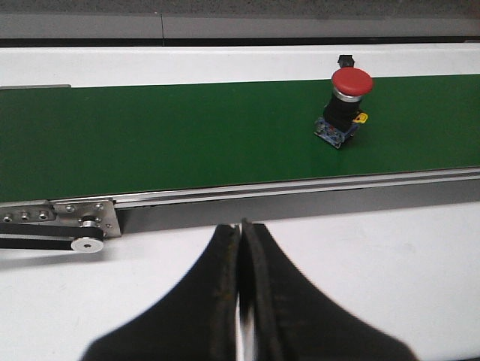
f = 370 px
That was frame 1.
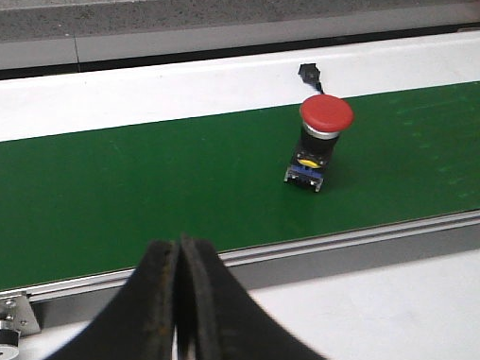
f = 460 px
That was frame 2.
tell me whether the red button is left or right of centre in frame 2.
right

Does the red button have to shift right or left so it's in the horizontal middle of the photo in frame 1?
left

